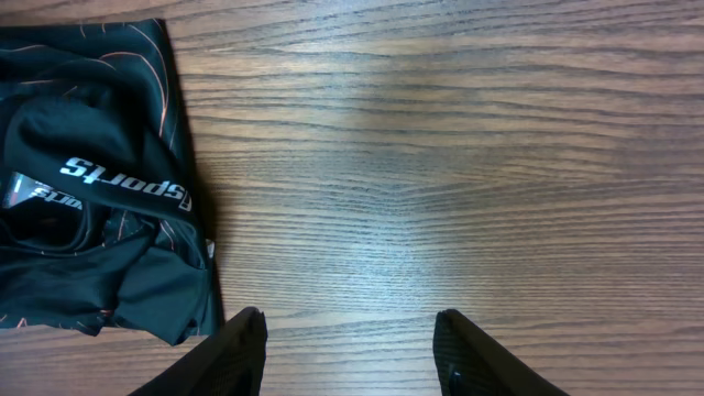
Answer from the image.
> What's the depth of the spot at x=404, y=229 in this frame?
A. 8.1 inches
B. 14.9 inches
A
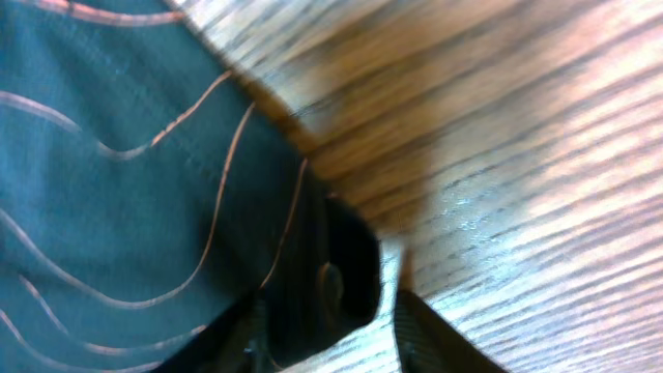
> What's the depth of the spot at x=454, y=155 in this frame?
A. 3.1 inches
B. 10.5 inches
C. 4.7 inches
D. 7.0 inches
A
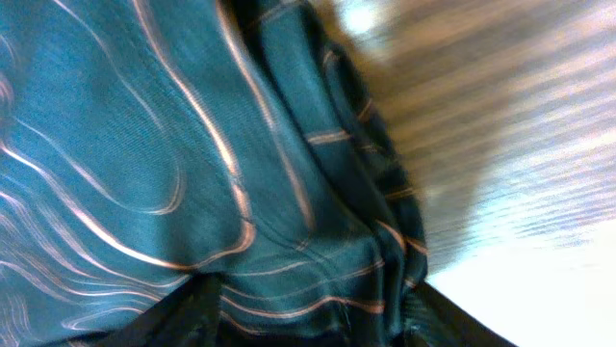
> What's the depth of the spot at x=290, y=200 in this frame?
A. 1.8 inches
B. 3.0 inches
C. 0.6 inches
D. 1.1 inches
B
